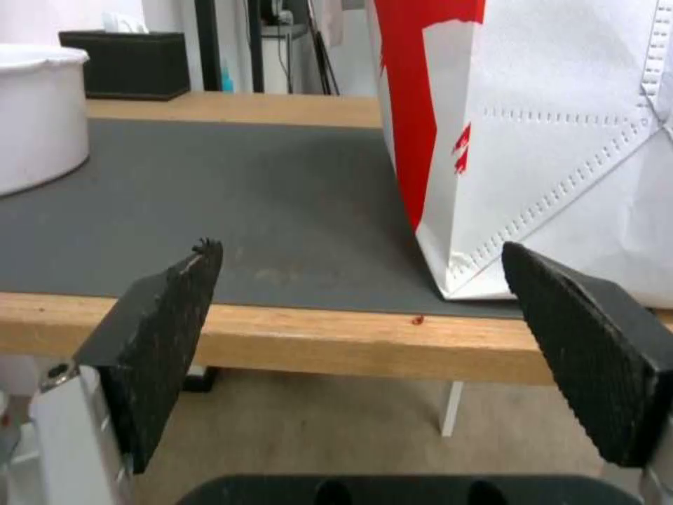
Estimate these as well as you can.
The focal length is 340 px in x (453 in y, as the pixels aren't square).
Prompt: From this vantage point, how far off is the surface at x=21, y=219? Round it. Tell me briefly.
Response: Maybe 33 cm.

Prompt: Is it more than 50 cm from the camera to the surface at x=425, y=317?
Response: Nope.

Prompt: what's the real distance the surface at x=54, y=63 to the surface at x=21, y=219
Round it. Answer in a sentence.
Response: They're about 12 cm apart.

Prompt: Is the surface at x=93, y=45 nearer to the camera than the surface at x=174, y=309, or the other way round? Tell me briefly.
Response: Looks like the surface at x=174, y=309.

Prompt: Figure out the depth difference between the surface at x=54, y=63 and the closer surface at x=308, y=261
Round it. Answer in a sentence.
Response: The surface at x=54, y=63 is farther by 5 cm.

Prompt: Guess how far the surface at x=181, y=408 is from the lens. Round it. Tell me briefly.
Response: About 112 cm.

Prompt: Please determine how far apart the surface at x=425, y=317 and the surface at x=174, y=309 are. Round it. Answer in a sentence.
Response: I get 20 cm.

